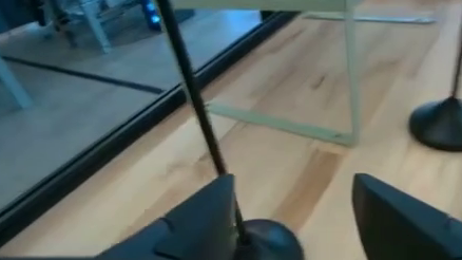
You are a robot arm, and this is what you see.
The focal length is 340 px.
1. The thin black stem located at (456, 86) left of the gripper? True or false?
False.
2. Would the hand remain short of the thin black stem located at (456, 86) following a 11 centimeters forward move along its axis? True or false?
True.
